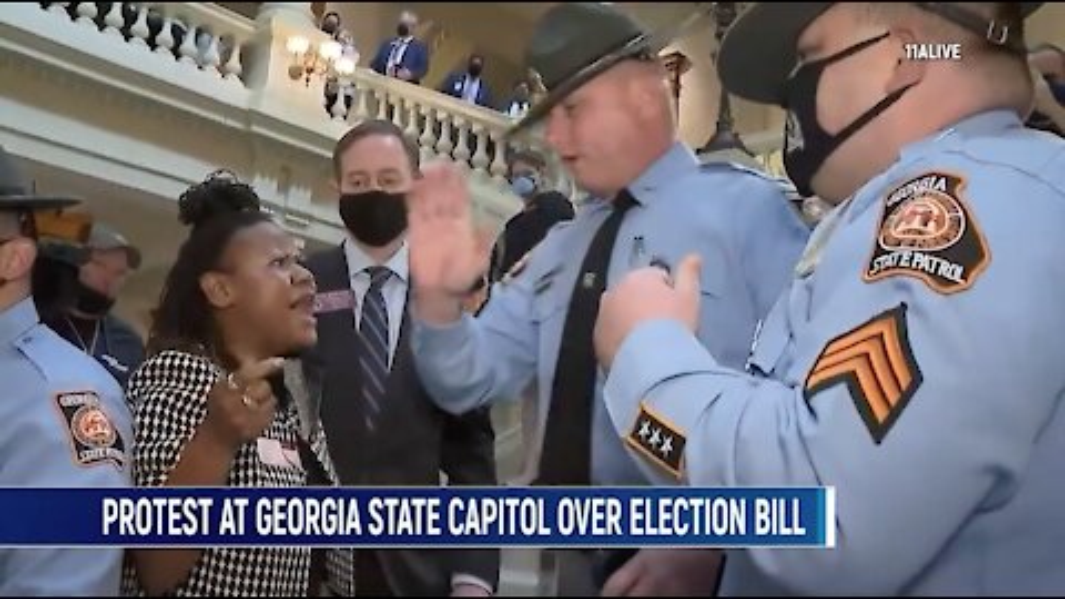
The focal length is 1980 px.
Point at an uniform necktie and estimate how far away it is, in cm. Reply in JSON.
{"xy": [580, 364], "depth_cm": 211.3}
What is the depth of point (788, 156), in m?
2.118
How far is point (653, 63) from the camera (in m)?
2.148
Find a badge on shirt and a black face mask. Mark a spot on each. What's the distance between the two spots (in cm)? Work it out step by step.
Badge on shirt: at (928, 236), depth ~ 191.7 cm
Black face mask: at (810, 129), depth ~ 209.9 cm
Offset in the image plane ~ 14.8 cm
Depth offset = 209.9 - 191.7 = 18.2 cm
Straight-line distance = sqrt(offset in the image plane**2 + depth offset**2) = sqrt(14.8**2 + 18.2**2) = 23.5 cm
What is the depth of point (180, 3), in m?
2.292
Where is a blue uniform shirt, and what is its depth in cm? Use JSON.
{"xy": [648, 234], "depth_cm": 212.2}
